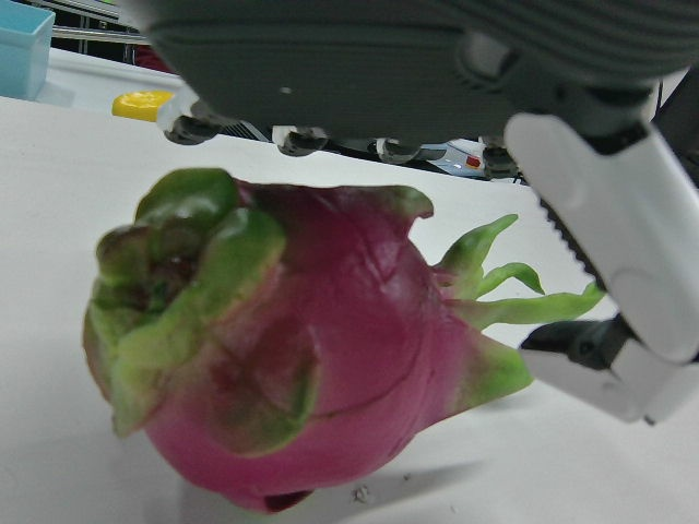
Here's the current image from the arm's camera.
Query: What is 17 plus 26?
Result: 43
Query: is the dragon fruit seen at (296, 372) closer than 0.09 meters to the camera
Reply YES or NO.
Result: NO
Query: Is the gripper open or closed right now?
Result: Open
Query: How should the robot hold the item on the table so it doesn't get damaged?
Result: Gently, around its middle
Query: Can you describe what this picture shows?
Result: A pink fruit with green leafy ends is on a white surface, with the white and dark fingers of a robot hand above and beside it.
